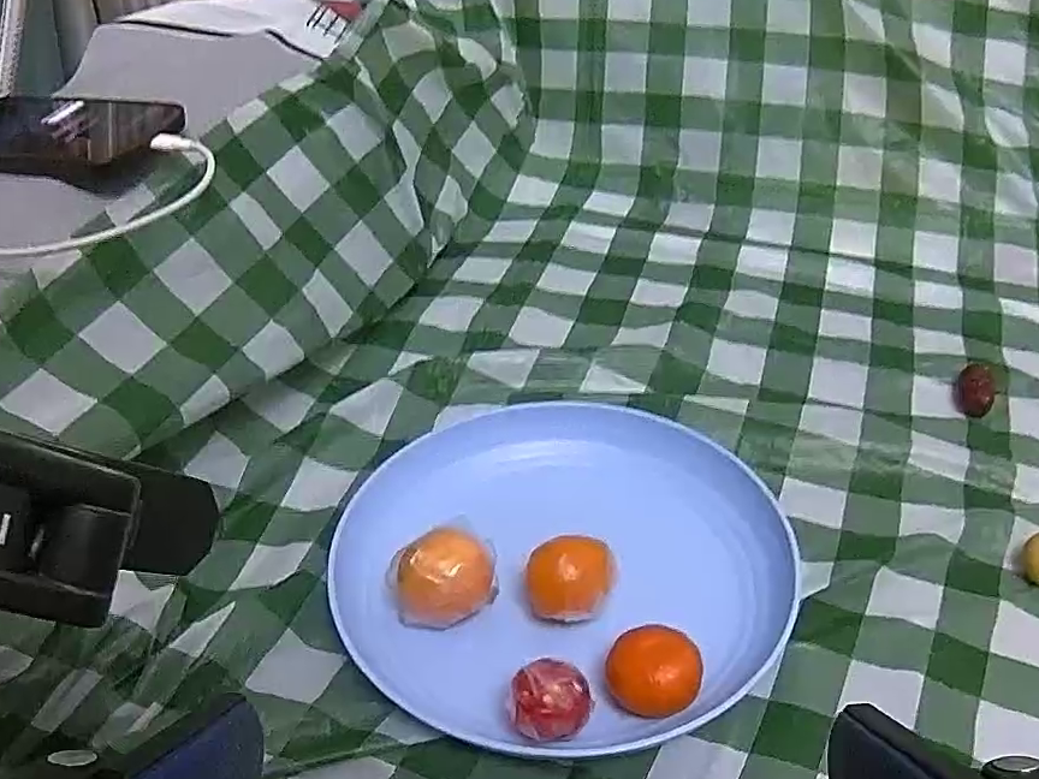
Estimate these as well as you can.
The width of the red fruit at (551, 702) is 3.0 centimeters.
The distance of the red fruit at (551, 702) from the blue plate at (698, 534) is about 12.1 centimeters.
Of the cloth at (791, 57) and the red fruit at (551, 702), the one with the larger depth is the cloth.
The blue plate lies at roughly 40.9 centimeters from the camera.
